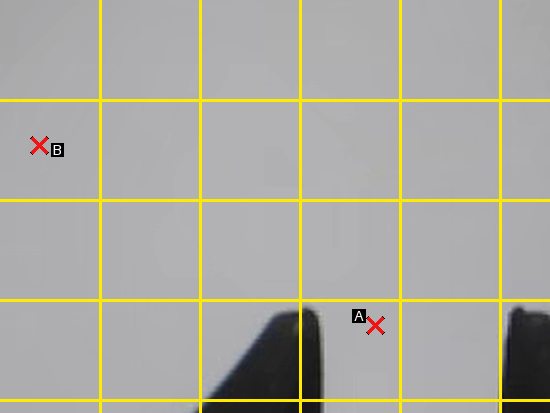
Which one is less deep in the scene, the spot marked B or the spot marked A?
spot marked A

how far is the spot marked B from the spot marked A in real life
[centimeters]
20.1

